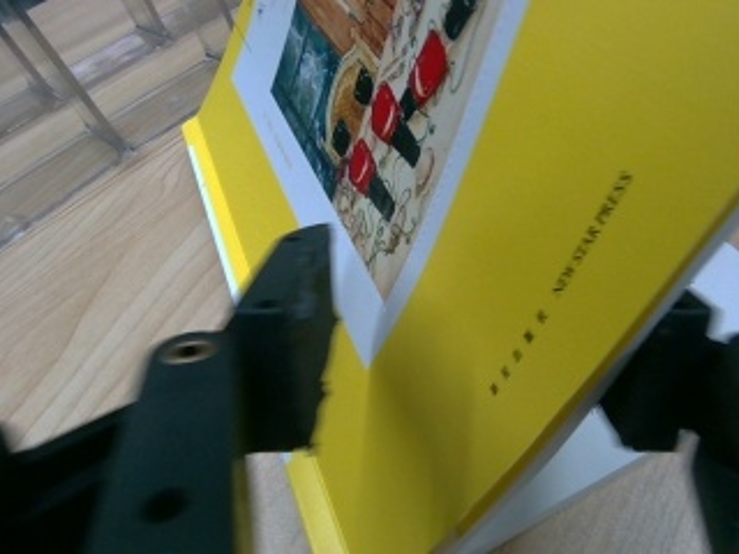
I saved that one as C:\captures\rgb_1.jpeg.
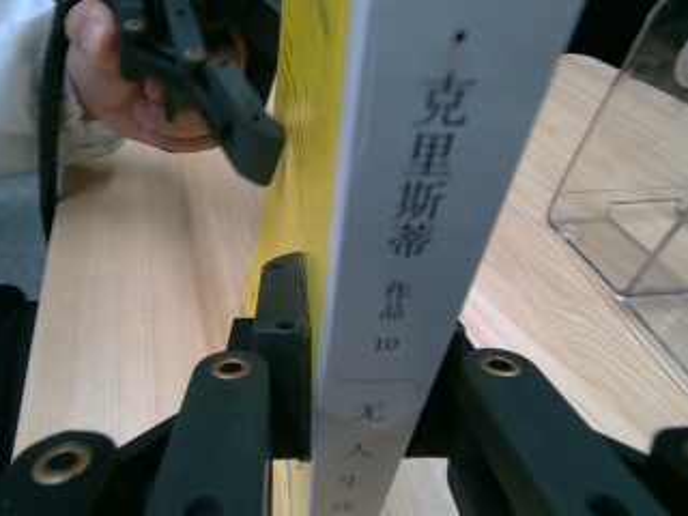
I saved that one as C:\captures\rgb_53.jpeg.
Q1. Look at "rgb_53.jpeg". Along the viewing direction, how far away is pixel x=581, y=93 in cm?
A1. About 51.6 centimetres.

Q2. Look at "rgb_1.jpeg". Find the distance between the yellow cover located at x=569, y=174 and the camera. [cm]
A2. Close to 6.9 centimetres.

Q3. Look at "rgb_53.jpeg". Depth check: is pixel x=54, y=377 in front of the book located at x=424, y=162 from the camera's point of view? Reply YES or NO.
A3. NO.

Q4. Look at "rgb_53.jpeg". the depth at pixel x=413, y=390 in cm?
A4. Its depth is about 7.2 centimetres.

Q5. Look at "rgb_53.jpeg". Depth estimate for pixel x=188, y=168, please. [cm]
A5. Looks like 34.7 centimetres.

